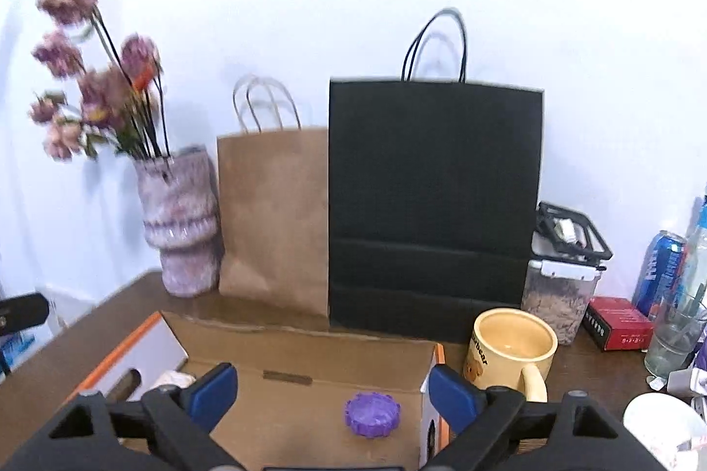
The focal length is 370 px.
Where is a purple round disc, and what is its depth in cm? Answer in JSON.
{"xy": [372, 414], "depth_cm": 32.6}
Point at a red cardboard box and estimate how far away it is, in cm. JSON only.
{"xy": [614, 322], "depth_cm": 39.9}
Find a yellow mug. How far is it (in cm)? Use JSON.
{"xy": [505, 357], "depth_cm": 31.2}
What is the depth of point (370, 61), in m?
0.441
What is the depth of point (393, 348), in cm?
35.8
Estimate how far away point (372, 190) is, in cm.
42.0
